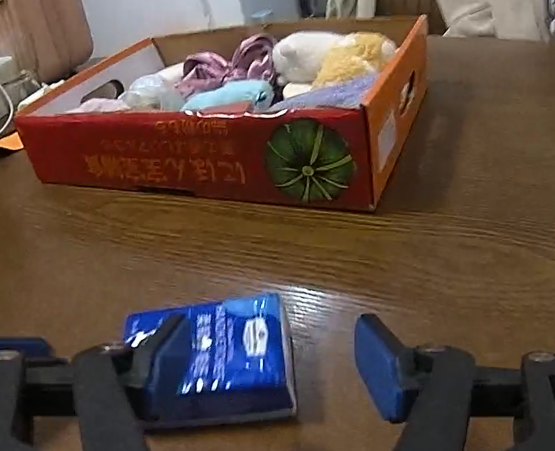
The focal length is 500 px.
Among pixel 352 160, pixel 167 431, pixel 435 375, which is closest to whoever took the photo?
pixel 435 375

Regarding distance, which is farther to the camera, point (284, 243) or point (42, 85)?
point (42, 85)

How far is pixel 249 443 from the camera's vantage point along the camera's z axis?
0.632 ft

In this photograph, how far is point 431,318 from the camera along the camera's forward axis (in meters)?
0.230

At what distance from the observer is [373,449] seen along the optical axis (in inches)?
7.10

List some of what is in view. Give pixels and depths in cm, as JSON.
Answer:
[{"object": "blue pack", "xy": [235, 361], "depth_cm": 19.9}, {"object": "pink suitcase", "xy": [17, 9], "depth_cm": 63.8}]

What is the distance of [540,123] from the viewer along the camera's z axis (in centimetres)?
36.7

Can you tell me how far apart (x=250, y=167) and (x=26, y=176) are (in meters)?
0.281

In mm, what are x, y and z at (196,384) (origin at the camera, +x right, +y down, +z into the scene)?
(-32, 64, 192)

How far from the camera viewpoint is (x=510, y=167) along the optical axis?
321 mm

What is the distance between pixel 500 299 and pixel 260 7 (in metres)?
3.132

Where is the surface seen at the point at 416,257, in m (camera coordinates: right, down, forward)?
(0.076, 0.018, 0.268)

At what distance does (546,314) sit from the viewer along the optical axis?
0.704ft

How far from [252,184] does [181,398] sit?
0.171 m

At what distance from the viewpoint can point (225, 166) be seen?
1.081 ft

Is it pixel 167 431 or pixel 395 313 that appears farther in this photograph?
pixel 395 313

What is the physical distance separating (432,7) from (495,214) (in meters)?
0.908

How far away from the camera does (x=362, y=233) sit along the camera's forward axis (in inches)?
11.60
